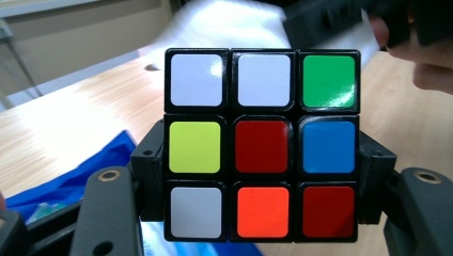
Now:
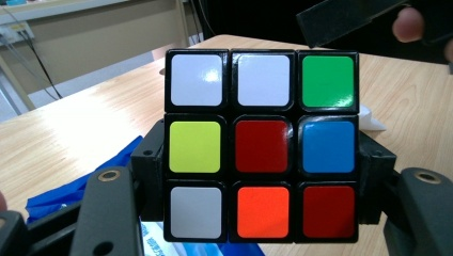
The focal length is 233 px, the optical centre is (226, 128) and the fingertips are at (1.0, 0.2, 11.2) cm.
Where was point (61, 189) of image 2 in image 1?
[40, 188]
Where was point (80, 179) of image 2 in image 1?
[60, 177]
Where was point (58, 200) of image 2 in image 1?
[36, 199]
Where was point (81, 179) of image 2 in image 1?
[61, 177]
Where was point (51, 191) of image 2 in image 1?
[29, 190]
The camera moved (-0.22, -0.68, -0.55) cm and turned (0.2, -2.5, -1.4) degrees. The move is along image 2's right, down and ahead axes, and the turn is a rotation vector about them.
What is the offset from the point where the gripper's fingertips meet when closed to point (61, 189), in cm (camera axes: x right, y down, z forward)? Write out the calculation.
Same point in image 1: (40, 188)
Lens distortion: small
Corrected for the turn = (40, 188) rotated by (-0.2, 2.5, 1.4) degrees = (55, 183)
Parallax in x = 55 − 61 = -6 px, too small to triangulate
Depth ≈ 20.5 cm
Right of the camera ≈ -14.7 cm
Down from the camera ≈ 5.5 cm
Offset = (right, down, depth) − fingertips = (-14.7, 5.5, 20.5) − (1.0, 0.2, 11.2) = (-15.7, 5.3, 9.3) cm
If I closed now, would that point be between the fingertips? no
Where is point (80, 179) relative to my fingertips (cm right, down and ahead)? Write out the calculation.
Same point in image 1: (60, 177)
Lens distortion: small
Corrected for the turn = (60, 177) rotated by (-0.2, 2.5, 1.4) degrees = (74, 173)
Parallax in x = 74 − 80 = -6 px, too small to triangulate
Depth ≈ 21.3 cm
Right of the camera ≈ -13.5 cm
Down from the camera ≈ 4.8 cm
Offset = (right, down, depth) − fingertips = (-13.5, 4.8, 21.3) − (1.0, 0.2, 11.2) = (-14.5, 4.6, 10.1) cm
If I closed now, would that point be between the fingertips? no
